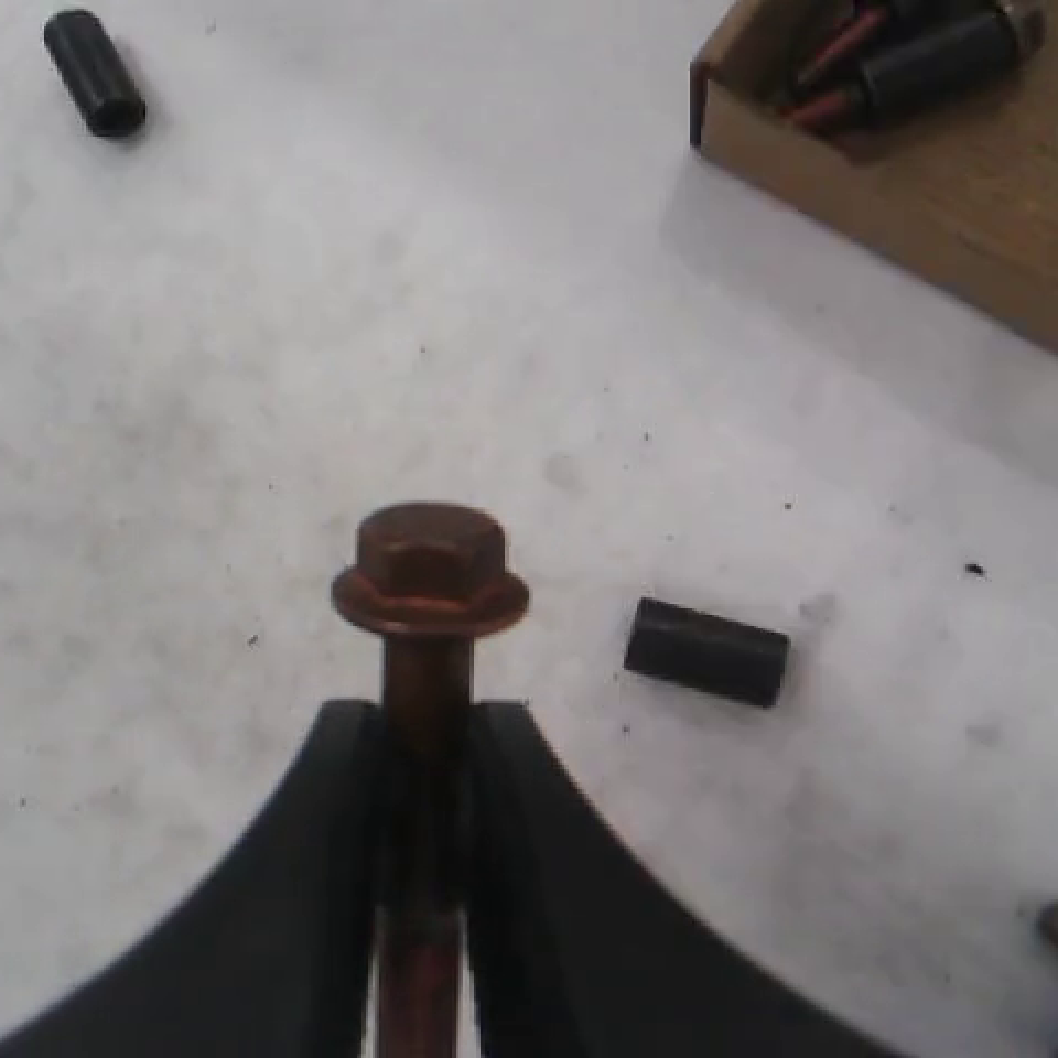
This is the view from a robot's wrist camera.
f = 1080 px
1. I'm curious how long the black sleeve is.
The maximum extent of the black sleeve is roughly 3.3 centimeters.
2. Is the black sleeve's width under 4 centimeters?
yes
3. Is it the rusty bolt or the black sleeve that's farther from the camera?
Of the rusty bolt and the black sleeve, the one sitting further away is the black sleeve.
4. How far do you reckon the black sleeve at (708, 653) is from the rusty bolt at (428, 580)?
The black sleeve and the rusty bolt are 15.1 centimeters apart.
